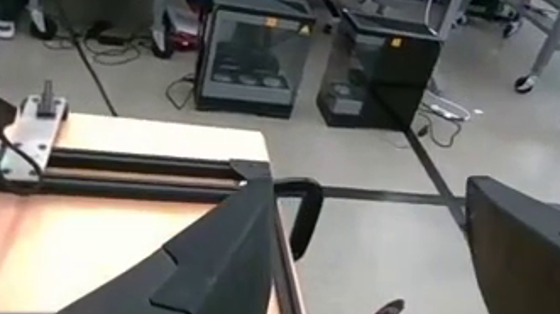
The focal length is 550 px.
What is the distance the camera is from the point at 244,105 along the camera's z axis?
256.2cm

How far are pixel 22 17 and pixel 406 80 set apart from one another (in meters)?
1.92

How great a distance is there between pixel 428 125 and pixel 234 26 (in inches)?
47.38

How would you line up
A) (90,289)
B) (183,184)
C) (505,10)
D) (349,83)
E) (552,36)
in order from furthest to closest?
(505,10) → (552,36) → (349,83) → (183,184) → (90,289)

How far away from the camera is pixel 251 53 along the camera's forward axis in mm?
2439

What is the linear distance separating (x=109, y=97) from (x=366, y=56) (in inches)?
45.89

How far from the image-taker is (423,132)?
2.82 metres

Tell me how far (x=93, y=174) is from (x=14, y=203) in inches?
3.86

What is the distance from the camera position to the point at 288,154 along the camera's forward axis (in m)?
2.39

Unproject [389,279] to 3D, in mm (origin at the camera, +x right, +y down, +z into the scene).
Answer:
(385, 422, 1912)

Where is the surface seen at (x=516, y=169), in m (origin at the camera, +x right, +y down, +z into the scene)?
(1.214, 0.065, 2.719)

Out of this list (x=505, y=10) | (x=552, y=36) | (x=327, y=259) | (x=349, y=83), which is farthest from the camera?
(x=505, y=10)

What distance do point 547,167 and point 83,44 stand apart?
8.015 feet

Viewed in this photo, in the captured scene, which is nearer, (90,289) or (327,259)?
(90,289)

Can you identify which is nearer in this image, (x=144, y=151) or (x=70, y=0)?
(x=144, y=151)

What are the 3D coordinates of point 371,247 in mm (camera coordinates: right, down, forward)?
(341, 329, 2026)

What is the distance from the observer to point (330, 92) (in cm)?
269.5

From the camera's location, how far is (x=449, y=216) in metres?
2.27

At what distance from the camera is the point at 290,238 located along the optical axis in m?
0.78

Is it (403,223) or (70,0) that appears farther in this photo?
(70,0)

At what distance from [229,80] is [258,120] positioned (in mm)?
230

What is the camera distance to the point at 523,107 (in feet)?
11.04

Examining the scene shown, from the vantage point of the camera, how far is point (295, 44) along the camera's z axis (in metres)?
2.45
